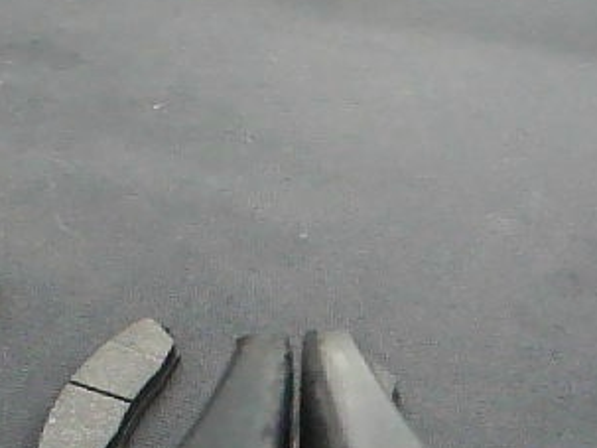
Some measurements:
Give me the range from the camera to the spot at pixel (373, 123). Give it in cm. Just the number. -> 69.6
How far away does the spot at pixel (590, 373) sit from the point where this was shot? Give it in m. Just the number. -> 0.498
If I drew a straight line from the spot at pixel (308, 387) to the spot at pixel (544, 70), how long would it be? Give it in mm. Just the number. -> 721
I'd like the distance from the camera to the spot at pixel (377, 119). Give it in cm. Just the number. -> 70.2
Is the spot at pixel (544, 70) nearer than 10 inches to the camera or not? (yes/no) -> no
